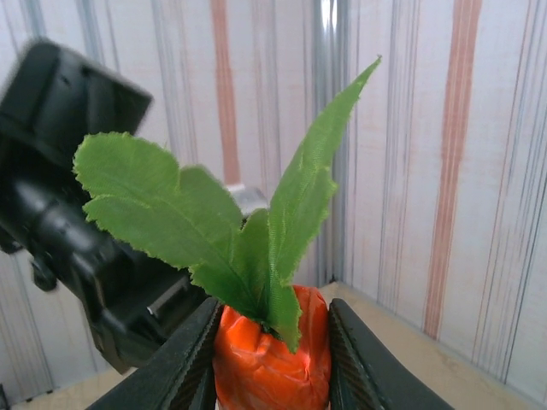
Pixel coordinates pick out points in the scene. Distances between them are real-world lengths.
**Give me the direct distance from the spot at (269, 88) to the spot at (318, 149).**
68.1 centimeters

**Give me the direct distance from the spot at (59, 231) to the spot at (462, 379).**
62.7 centimeters

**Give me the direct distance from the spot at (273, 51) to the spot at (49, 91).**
58.9 centimeters

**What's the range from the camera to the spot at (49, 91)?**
18.9 centimeters

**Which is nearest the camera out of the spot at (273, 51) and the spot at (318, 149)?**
the spot at (318, 149)

